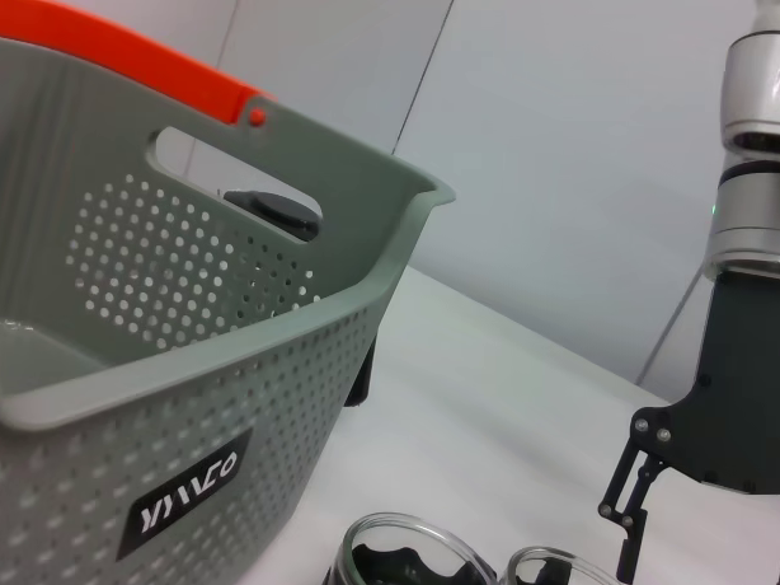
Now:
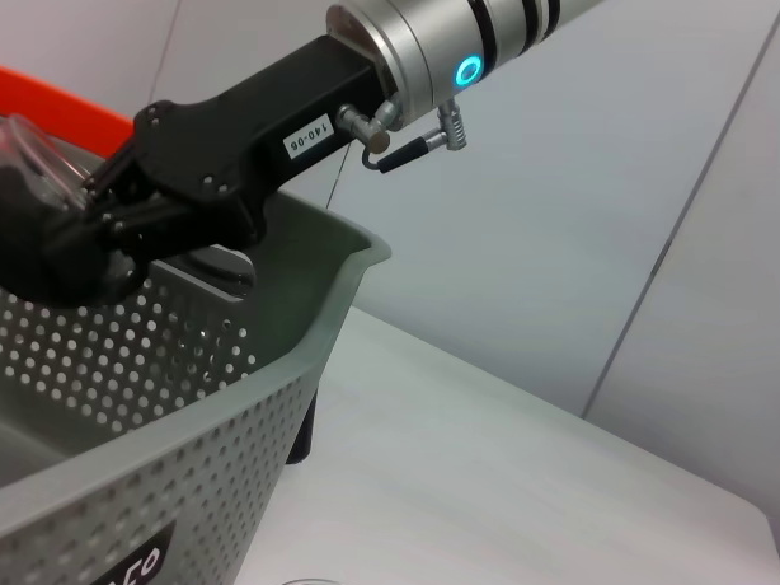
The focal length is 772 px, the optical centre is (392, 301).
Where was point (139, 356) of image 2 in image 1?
[211, 294]
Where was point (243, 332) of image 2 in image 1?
[309, 274]
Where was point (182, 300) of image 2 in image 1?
[252, 242]
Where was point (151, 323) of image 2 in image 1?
[223, 263]
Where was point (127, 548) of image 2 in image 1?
[210, 447]
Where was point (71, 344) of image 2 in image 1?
[148, 280]
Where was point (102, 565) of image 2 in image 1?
[188, 458]
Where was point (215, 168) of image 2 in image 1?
moved
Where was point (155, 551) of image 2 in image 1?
[233, 455]
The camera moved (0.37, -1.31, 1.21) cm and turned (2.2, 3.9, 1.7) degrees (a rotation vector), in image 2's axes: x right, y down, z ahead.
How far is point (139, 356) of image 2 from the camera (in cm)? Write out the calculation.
In image 1: (211, 294)
Lens distortion: small
Corrected for the turn = (211, 294) rotated by (-2.2, -3.9, -1.7) degrees = (155, 330)
Disparity in y = 330 − 356 = -26 px
Pixels from centre = 330 − 301 = 29 px
Depth = (focal length × move down − pixels from centre × move ahead) ÷ disparity = (772 × (-1.31) − 29 × 1.21) ÷ (-26) = (-1011.32 − 35.09) ÷ (-26) = -1046.41 ÷ (-26) = 40.2 cm
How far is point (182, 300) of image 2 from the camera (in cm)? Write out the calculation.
In image 1: (252, 242)
Lens distortion: small
Corrected for the turn = (252, 242) rotated by (-2.2, -3.9, -1.7) degrees = (196, 276)
Disparity in y = 276 − 300 = -24 px
Pixels from centre = 276 − 301 = -25 px
Depth = (focal length × move down − pixels from centre × move ahead) ÷ disparity = (772 × (-1.31) − (-25) × 1.21) ÷ (-24) = (-1011.32 − (-30.25)) ÷ (-24) = -981.07 ÷ (-24) = 40.9 cm
